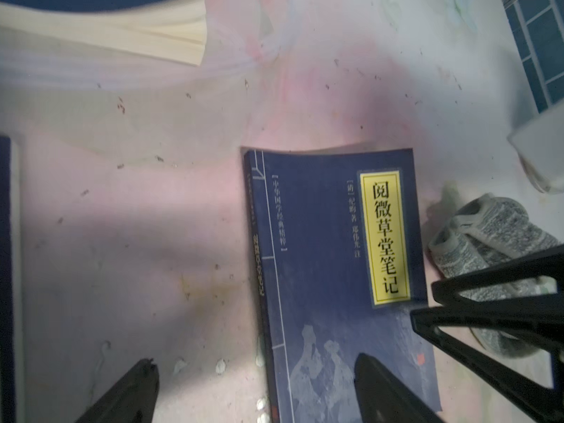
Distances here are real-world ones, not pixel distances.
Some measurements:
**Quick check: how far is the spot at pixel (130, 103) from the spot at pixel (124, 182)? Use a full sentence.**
The spot at pixel (124, 182) lies at a distance from the spot at pixel (130, 103) of about 4.7 cm.

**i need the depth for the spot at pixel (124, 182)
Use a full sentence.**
The distance between the lens and the spot at pixel (124, 182) is 12.3 cm.

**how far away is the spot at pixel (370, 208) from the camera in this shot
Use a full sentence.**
In camera coordinates, the spot at pixel (370, 208) has a depth of 18.1 cm.

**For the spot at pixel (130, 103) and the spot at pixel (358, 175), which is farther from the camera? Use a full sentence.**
In this photo, of the spot at pixel (130, 103) and the spot at pixel (358, 175), the more distant one is the spot at pixel (358, 175).

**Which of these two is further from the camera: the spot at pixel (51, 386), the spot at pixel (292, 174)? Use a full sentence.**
Comparing how far the spot at pixel (51, 386) and the spot at pixel (292, 174) are from the camera, the farther is the spot at pixel (292, 174).

